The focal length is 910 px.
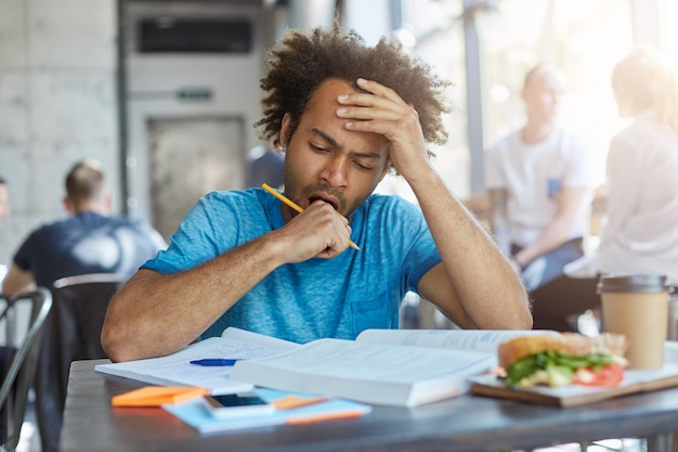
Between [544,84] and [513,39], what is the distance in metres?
1.62

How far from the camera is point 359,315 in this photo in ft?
5.10

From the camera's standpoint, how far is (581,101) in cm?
460

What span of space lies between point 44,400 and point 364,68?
1.65m

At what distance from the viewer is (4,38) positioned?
22.3 feet

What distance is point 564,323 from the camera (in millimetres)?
3434

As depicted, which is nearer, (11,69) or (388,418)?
(388,418)

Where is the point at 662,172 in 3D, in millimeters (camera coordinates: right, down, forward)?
(1013, -166, 2842)

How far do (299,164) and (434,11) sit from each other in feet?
16.7

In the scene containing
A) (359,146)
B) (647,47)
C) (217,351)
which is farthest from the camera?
(647,47)

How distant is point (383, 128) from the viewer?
152cm

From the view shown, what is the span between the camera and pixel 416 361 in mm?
871

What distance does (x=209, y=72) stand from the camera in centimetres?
1183

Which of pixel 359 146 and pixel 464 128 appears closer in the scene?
pixel 359 146

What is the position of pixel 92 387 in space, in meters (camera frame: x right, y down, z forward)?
(-0.26, 0.17, 0.97)

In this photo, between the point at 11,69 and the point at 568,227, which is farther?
the point at 11,69

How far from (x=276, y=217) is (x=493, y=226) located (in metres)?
2.52

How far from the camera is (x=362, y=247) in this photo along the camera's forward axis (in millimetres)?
1633

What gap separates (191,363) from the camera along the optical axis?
1.07m

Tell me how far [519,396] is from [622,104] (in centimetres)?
248

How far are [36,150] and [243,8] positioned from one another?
5602 millimetres

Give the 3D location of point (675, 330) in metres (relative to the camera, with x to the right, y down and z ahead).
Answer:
(0.97, 0.30, 2.62)

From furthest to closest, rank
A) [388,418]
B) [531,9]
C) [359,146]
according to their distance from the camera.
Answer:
1. [531,9]
2. [359,146]
3. [388,418]
